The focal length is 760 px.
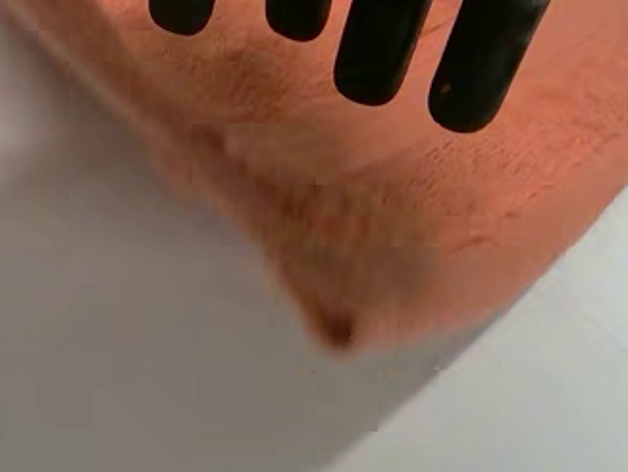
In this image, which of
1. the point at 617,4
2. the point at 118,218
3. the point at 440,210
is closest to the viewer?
the point at 118,218

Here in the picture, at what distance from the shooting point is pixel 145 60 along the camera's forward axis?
189mm

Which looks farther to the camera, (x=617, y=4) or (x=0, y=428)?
(x=617, y=4)

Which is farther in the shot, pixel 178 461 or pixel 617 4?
pixel 617 4

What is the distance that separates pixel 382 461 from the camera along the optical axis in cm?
15.3

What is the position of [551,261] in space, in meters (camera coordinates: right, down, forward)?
(0.061, 0.006, 0.211)

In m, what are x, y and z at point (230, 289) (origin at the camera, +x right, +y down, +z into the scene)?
(-0.018, 0.011, 0.161)

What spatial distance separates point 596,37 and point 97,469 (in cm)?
25.3

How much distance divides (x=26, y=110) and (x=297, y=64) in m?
0.08

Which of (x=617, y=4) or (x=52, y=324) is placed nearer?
(x=52, y=324)

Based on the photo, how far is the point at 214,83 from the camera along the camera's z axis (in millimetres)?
194

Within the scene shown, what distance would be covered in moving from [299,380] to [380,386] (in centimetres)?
1.8

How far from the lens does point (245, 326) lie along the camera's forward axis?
157 mm

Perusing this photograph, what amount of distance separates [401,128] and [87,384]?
0.387ft

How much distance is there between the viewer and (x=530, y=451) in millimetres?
171

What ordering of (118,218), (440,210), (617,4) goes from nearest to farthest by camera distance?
(118,218) < (440,210) < (617,4)

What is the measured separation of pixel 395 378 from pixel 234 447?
0.04m

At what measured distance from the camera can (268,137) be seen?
19.0cm

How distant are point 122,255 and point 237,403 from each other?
0.04 metres

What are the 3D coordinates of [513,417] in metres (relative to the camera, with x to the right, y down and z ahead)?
(0.042, 0.039, 0.174)

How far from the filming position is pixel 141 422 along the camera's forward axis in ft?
0.45

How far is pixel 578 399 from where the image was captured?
186mm

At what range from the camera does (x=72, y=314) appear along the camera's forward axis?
143 mm
